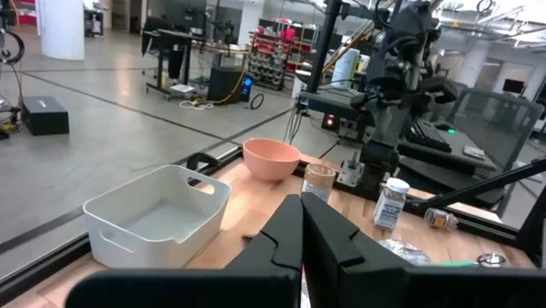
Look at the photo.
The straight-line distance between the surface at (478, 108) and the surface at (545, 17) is 3405 mm.
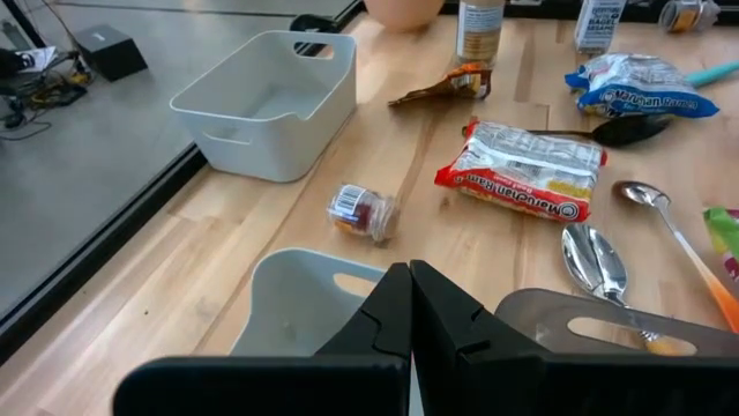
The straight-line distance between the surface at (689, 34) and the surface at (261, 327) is 712 mm.
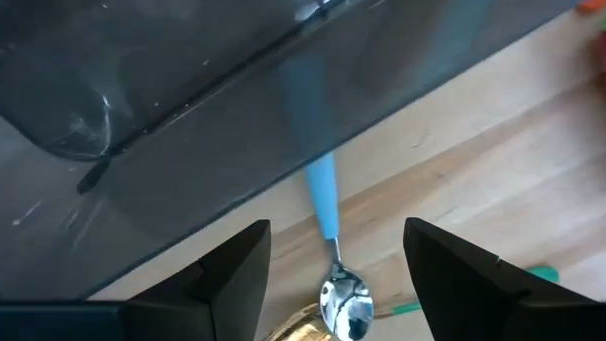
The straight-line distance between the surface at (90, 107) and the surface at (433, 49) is 136 mm.
